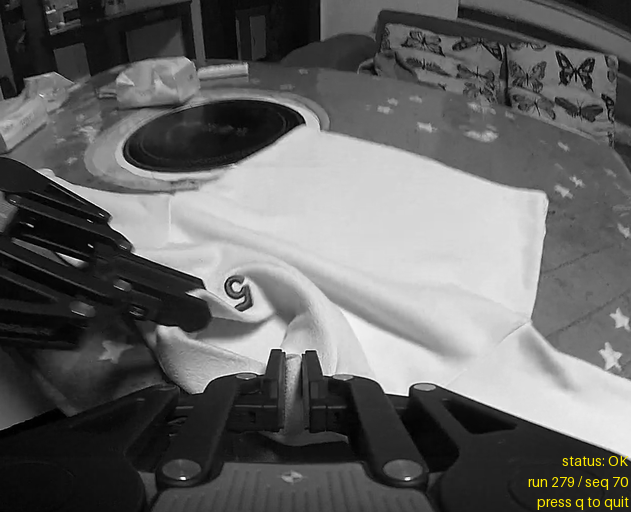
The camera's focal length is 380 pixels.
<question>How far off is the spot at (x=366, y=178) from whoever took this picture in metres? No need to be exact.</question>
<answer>~0.34 metres.</answer>
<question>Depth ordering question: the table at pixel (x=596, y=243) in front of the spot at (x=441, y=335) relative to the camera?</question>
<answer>No.</answer>
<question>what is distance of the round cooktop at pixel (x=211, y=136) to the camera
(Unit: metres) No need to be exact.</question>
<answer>~0.43 metres.</answer>
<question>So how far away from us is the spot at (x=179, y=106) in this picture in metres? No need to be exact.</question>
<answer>~0.52 metres.</answer>
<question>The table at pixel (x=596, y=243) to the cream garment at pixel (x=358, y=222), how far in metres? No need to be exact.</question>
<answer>~0.24 metres.</answer>
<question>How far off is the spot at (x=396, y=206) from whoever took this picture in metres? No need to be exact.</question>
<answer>~0.31 metres.</answer>
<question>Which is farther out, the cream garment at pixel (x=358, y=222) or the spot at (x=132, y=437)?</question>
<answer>The cream garment at pixel (x=358, y=222).</answer>
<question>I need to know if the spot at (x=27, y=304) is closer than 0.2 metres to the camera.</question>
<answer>Yes.</answer>
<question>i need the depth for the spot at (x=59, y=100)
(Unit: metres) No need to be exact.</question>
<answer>~0.58 metres.</answer>
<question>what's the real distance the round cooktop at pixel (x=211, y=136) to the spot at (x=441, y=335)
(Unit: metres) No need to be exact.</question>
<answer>~0.36 metres.</answer>
